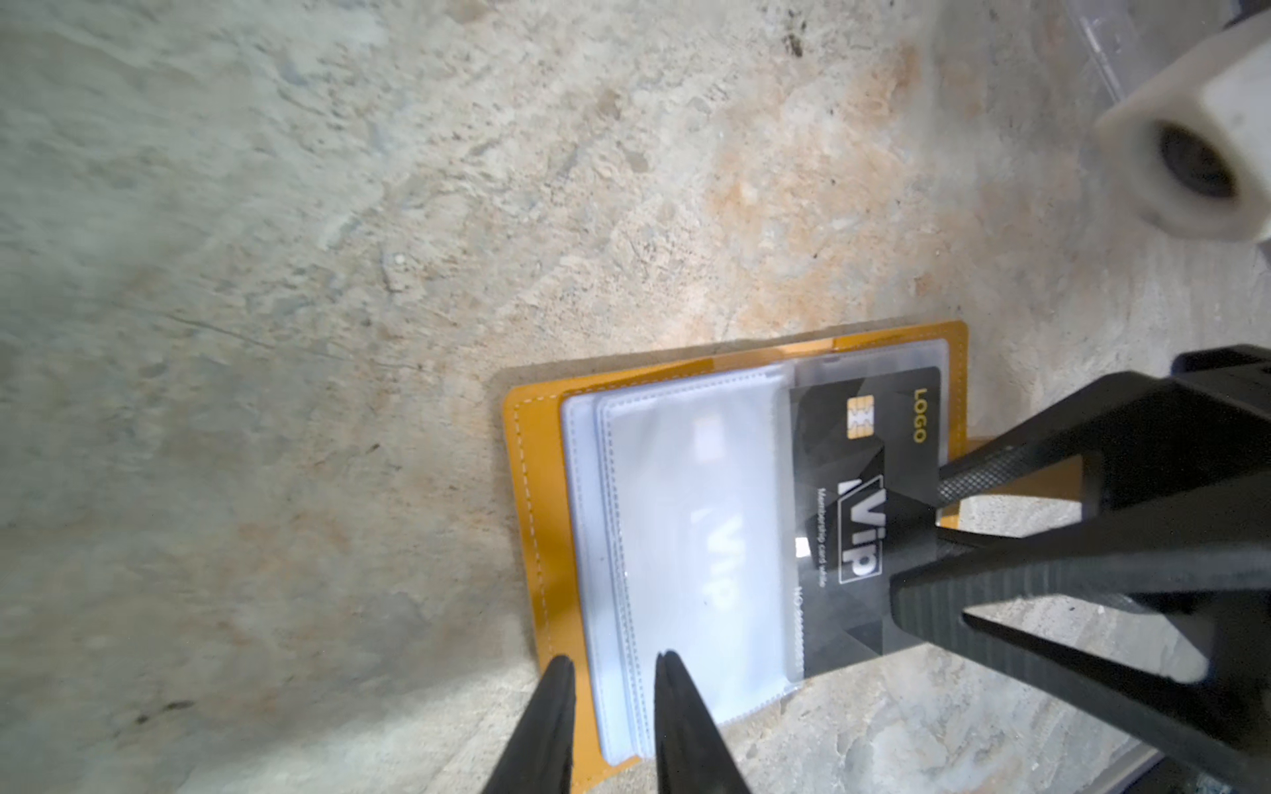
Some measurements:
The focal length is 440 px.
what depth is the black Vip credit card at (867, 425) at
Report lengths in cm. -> 13.0 cm
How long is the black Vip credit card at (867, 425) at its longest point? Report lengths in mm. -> 85 mm
